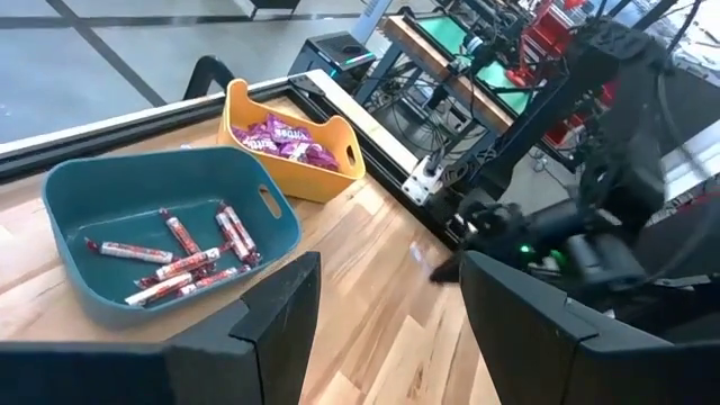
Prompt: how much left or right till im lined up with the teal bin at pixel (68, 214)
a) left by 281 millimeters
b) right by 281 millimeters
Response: a) left by 281 millimeters

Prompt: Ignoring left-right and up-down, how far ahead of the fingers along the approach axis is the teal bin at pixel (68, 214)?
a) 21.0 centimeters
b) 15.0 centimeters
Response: a) 21.0 centimeters

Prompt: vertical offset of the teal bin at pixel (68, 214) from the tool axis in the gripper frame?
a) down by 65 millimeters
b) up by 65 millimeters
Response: a) down by 65 millimeters

